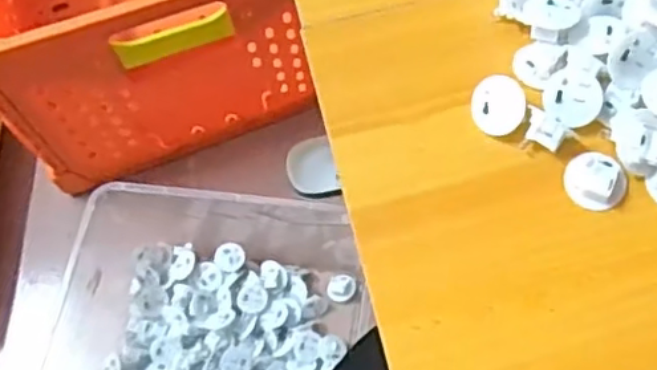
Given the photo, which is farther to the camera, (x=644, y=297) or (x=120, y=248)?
(x=120, y=248)

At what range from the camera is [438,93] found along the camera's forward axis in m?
0.427

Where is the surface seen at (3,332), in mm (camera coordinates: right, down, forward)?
(-374, 168, 952)

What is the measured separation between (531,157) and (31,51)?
0.536 m

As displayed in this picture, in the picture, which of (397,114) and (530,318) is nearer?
(530,318)

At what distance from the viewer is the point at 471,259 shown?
15.49 inches

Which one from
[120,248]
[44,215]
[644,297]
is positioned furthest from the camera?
[44,215]

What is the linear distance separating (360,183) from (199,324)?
1.661 ft

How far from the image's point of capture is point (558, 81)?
15.97 inches

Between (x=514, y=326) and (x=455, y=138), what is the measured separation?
10.9cm

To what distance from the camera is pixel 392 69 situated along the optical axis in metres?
0.436

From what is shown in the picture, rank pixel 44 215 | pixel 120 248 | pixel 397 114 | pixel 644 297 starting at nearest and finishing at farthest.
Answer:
1. pixel 644 297
2. pixel 397 114
3. pixel 120 248
4. pixel 44 215

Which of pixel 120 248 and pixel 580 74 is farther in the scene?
pixel 120 248

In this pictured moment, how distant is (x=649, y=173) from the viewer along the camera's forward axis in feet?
1.289

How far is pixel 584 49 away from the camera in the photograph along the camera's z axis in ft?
1.345

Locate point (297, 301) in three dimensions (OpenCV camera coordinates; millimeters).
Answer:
(-32, 132, 887)

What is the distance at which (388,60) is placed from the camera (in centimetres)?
43.9

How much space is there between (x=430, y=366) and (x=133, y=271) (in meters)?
0.602

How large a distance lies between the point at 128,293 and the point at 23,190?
0.204 metres

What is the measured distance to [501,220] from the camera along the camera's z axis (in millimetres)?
400

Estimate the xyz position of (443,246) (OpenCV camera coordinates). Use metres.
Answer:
(0.062, 0.032, 0.398)

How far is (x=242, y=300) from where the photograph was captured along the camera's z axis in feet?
2.874

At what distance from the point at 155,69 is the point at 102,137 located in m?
0.121
